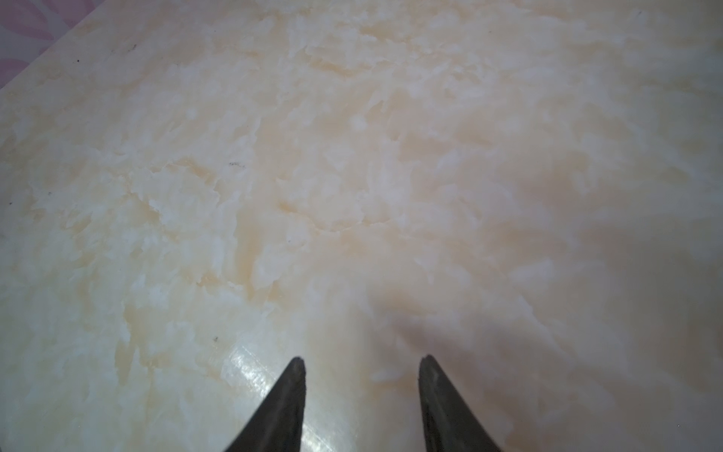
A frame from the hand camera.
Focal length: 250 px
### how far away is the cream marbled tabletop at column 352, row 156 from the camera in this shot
Maybe 0.193 meters.

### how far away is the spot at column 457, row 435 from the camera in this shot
Maybe 0.060 meters.

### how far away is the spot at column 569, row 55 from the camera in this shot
Maybe 0.186 meters.

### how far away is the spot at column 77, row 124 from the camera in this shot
Maybe 0.285 meters.

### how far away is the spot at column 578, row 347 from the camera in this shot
Maybe 0.125 meters.

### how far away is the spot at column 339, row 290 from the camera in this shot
Maybe 0.159 meters.

